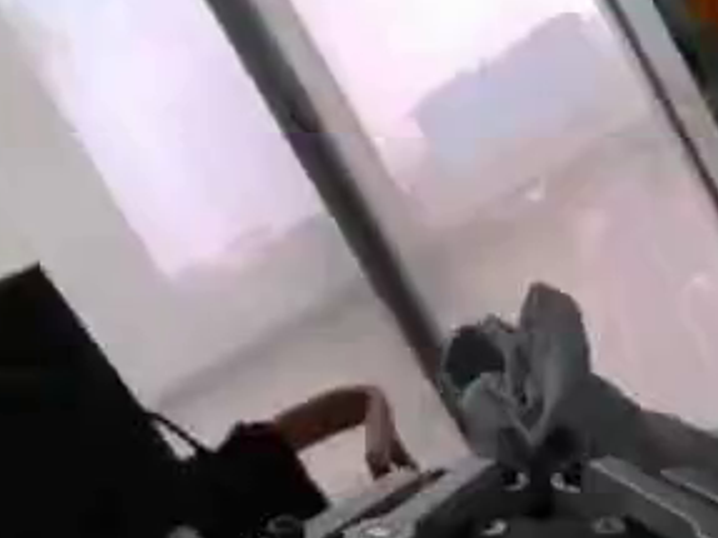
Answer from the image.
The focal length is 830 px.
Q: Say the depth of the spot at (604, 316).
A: 1.720 m
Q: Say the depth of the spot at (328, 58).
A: 1.791 m
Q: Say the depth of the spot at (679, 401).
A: 1.711 m
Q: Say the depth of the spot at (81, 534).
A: 0.842 m
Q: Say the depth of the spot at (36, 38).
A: 1.977 m
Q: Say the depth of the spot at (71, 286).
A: 2.108 m
